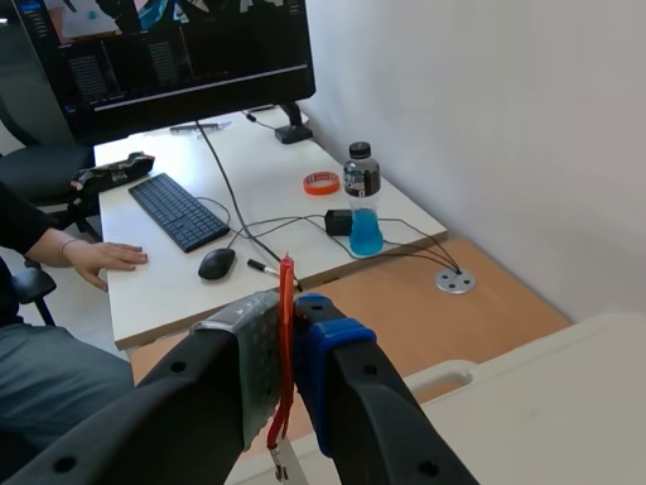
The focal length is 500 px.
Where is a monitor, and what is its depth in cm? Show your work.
Location: (131, 66)
Edge pixels: (44, 71), (312, 71)
Size in pixels = 312 - 44 = 268 px
True size ≈ 60.8 cm
Depth = focal length · true size / size in pixels = 500 · 60.8 / 268 = 113.4 cm
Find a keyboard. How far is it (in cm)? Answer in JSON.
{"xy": [191, 224], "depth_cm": 114.0}
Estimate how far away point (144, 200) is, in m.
1.26
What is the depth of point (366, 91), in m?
1.21
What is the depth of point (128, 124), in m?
1.17
